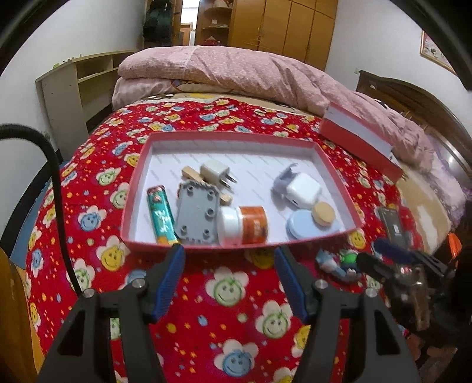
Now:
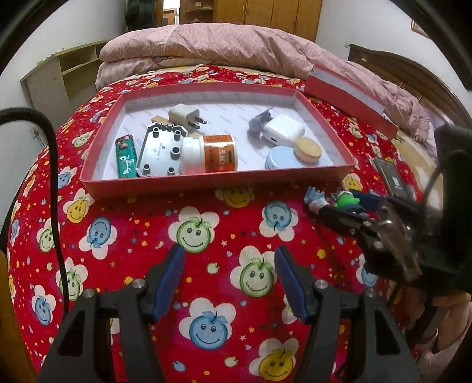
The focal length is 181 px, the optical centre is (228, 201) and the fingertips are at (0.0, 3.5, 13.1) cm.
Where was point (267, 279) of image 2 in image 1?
[283, 325]
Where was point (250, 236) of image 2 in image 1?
[272, 293]
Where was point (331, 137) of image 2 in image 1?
[344, 196]
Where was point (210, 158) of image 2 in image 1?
[247, 232]
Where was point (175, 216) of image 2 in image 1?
[211, 275]
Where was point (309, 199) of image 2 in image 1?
[321, 260]
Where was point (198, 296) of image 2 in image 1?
[230, 339]
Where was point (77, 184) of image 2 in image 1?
[109, 229]
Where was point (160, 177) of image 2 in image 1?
[201, 245]
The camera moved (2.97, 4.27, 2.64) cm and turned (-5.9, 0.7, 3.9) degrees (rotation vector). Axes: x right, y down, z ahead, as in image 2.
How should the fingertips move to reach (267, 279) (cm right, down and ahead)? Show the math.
Match in image 1: (283, 325)
Lens distortion: too large to triangulate
Depth ≈ 12.5 cm
Right of the camera ≈ 3.0 cm
Down from the camera ≈ 5.9 cm
Offset = (right, down, depth) − fingertips = (3.0, 5.9, 12.5) − (0.0, 3.5, 13.1) = (3.0, 2.4, -0.6) cm
Is that point where the fingertips would close? no
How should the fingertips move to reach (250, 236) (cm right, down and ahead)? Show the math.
Match in image 1: (272, 293)
Lens distortion: too large to triangulate
Depth ≈ 14.2 cm
Right of the camera = (x − centre x) × depth / focal length = (250 − 228) × 14.2 / 181 = 1.7 cm
Down from the camera = (y − centre y) × depth / focal length = (236 − 201) × 14.2 / 181 = 2.7 cm
Offset = (right, down, depth) − fingertips = (1.7, 2.7, 14.2) − (0.0, 3.5, 13.1) = (1.7, -0.8, 1.1) cm
Is that point where the fingertips would close? maybe
